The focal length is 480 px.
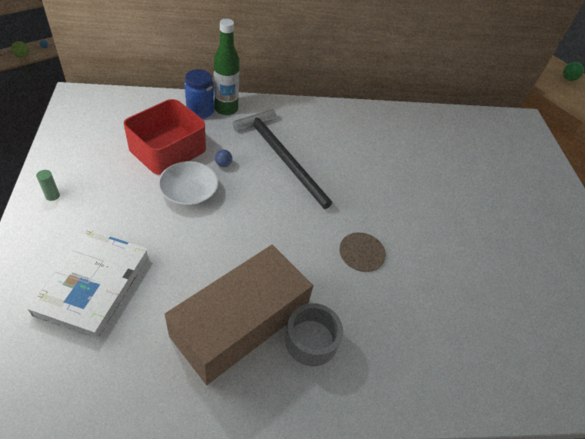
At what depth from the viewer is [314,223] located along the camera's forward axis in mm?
1013

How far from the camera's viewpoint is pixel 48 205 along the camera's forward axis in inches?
37.97

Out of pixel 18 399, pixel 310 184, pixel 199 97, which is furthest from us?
pixel 199 97

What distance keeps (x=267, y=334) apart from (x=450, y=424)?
1.087 ft

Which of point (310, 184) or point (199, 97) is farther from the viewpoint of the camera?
point (199, 97)

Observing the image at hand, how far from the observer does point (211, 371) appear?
746 mm

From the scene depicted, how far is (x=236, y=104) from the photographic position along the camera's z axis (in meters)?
1.195

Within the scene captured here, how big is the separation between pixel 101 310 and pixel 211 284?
0.631 feet

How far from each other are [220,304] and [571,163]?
1.332 meters

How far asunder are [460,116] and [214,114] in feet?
2.178

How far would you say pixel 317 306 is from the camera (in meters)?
0.833

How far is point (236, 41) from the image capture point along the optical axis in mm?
1241

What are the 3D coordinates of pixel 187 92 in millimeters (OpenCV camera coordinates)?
(-246, -299, 1126)

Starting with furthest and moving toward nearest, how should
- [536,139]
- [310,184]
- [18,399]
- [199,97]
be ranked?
[536,139] > [199,97] > [310,184] > [18,399]

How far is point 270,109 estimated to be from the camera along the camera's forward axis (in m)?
1.197

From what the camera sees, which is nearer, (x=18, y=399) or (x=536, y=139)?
(x=18, y=399)

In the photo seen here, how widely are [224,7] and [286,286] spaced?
74.2cm

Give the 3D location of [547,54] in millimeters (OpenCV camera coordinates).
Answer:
(711, -458, 1328)

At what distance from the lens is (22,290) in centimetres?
84.3

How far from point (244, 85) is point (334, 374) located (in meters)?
0.861

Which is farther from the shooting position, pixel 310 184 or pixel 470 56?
pixel 470 56

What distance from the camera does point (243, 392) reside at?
2.538 feet

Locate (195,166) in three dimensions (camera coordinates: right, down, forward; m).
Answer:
(-0.213, -0.116, 1.049)
